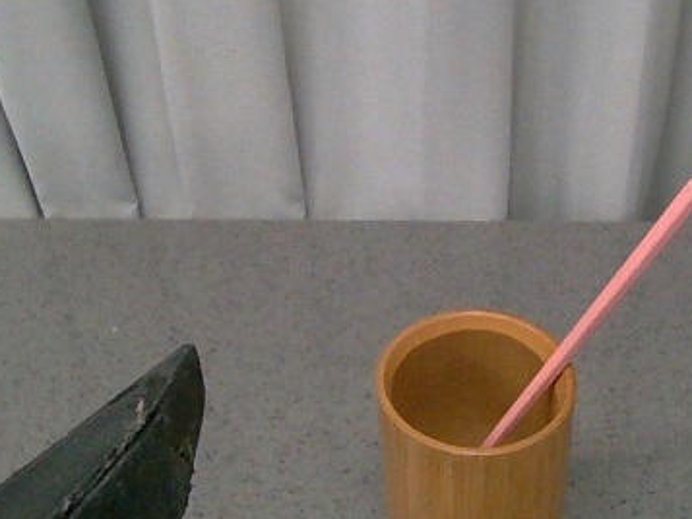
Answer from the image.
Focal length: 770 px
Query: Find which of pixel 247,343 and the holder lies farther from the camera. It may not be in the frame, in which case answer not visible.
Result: pixel 247,343
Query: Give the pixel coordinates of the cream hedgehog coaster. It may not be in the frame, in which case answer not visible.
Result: not visible
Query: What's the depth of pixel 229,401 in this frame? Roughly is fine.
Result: 492 millimetres
